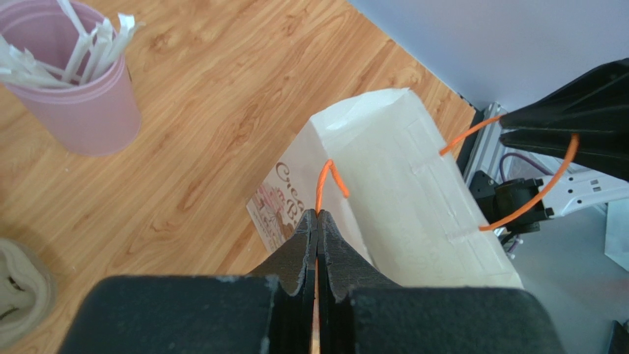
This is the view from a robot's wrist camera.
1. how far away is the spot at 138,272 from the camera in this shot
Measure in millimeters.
398 mm.
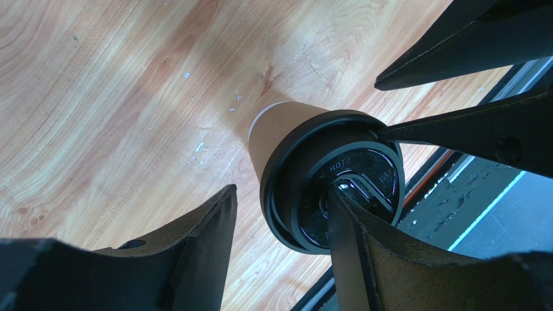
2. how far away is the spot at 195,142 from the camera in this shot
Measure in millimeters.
214 mm.
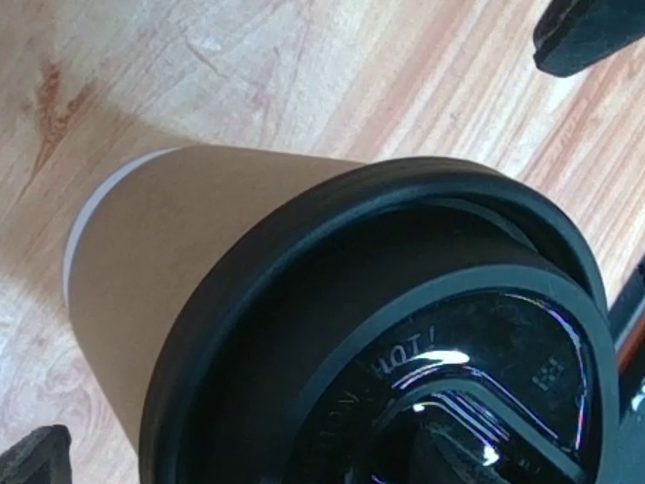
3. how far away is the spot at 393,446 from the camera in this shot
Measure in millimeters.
138 mm.
